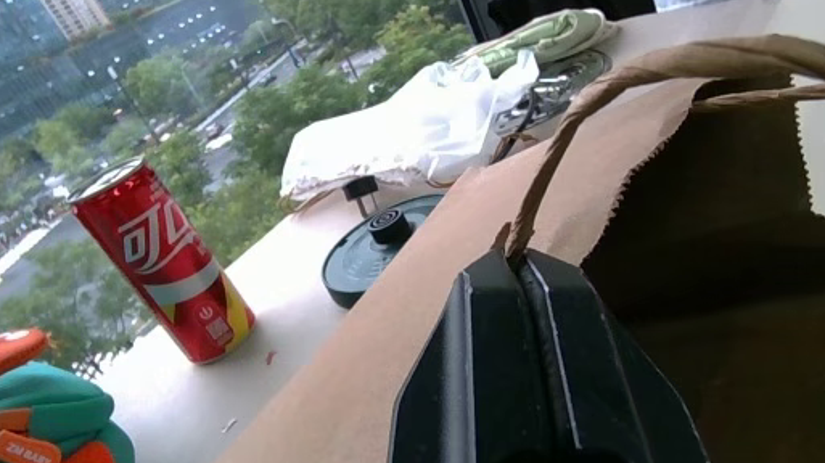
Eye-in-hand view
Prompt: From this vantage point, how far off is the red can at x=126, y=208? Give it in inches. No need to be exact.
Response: approximately 16 inches

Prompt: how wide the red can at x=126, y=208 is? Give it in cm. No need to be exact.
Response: approximately 5 centimetres

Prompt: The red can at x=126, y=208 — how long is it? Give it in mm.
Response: approximately 150 millimetres

